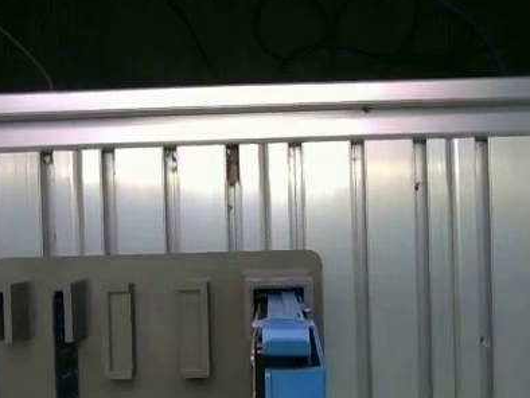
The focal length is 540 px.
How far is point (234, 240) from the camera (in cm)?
34.3
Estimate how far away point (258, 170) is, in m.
0.34
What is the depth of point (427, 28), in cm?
115.9
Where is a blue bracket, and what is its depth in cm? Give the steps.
Pixel: (293, 359)
Opposite edges: (265, 371), (325, 365)
Span in the image = √((325 - 265)² + (371 - 365)²) = 60 px
Real span ≈ 2.1 cm
Distance from the camera = focal length · real span / span in the image = 540 · 2.1 / 60 = 18.9 cm
